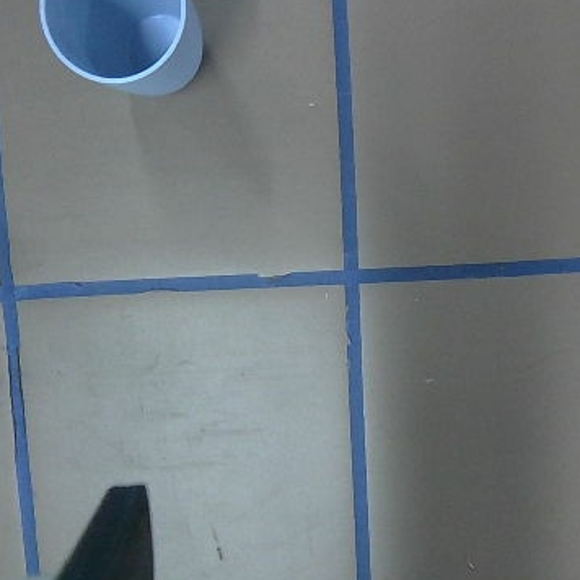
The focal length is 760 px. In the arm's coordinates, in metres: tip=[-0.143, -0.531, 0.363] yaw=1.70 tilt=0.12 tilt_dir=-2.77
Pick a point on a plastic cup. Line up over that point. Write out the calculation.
Plastic cup: pixel (116, 7)
Spot straight below the gripper: (368, 322)
Gap right in the picture ≈ -0.156 m
Gap up in the picture ≈ 0.206 m
Picture right, in the arm's axes = (cos(yaw), sin(yaw)) = (cos(1.70), sin(1.70)) = (-0.129, 0.992)
Picture up, in the arm's axes = (-sin(yaw), cos(yaw)) = (-0.992, -0.129)
Move = gap right × picture right + gap up × picture up = -0.156 × (-0.129, 0.992) + 0.206 × (-0.992, -0.129) = (-0.184, -0.181) m
New position = tip + move = (-0.143, -0.531) + (-0.184, -0.181) = (-0.327, -0.712) m
Length of the move = √((-0.184)² + (-0.181)²) = 0.258 m
Already lined up (within 0.02 m)? 0.258 ≥ 0.02, so no
